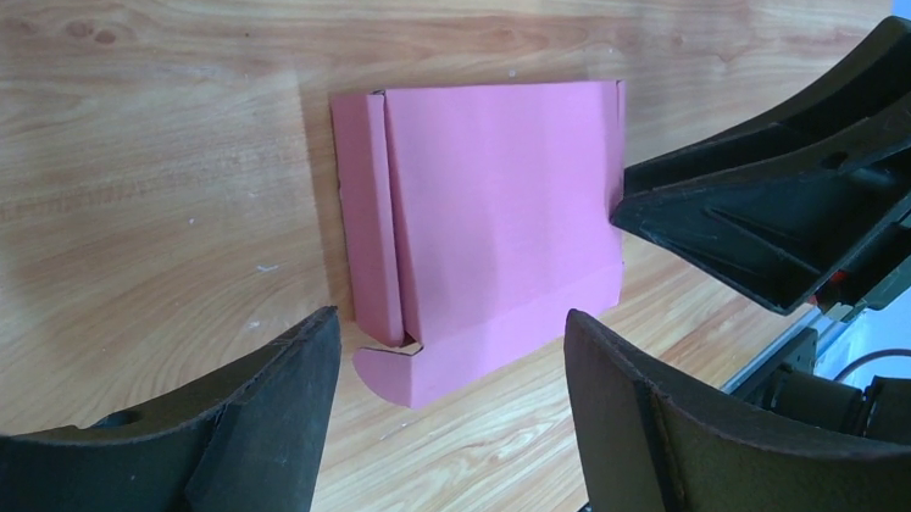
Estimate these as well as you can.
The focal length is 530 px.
The pink paper box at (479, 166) lies roughly 56 mm from the fingertips.
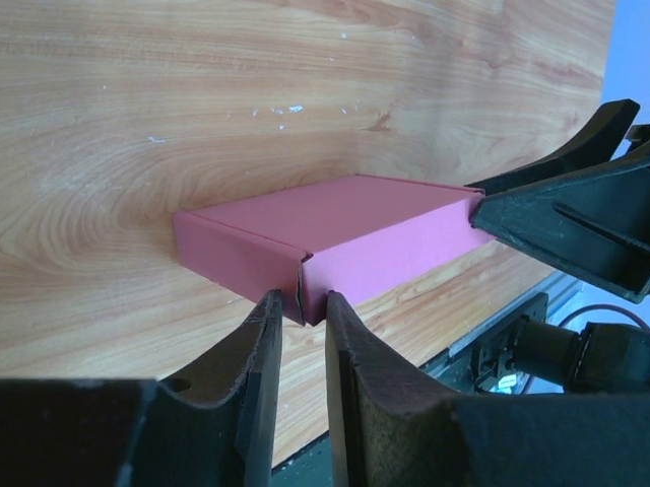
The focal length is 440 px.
The pink paper box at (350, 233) lies roughly 29 mm from the fingertips.
